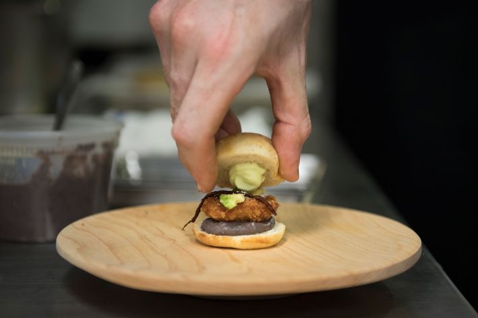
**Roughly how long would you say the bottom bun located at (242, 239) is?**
About 5.5cm.

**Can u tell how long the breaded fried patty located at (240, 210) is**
About 5.0cm.

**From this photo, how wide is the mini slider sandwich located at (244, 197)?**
About 4.7cm.

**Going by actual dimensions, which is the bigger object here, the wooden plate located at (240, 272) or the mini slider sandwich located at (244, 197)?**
The wooden plate.

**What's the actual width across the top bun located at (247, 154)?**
About 4.1cm.

